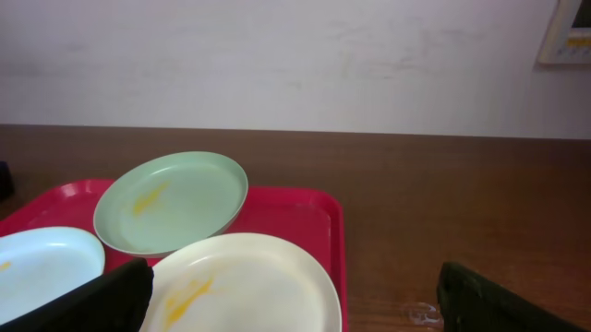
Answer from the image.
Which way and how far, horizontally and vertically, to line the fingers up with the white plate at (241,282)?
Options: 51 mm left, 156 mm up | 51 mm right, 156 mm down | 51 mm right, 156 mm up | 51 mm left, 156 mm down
51 mm left, 156 mm down
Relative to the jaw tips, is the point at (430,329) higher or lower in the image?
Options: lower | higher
lower
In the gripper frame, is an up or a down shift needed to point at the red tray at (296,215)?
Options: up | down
down
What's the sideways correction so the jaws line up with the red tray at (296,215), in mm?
3 mm right
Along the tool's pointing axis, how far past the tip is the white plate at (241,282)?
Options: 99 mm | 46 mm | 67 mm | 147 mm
147 mm
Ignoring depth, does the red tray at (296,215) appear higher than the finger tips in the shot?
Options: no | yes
yes
